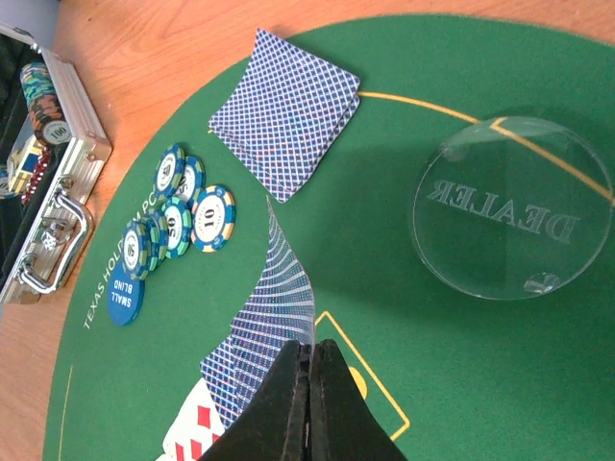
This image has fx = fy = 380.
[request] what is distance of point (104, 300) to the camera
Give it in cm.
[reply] 29.8cm
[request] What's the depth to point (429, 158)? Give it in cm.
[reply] 14.6cm
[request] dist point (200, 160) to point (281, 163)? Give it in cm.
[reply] 7.9cm
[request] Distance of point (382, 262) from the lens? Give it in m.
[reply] 0.153m
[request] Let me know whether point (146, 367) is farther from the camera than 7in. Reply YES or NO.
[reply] YES
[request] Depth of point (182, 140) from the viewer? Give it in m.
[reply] 0.262m
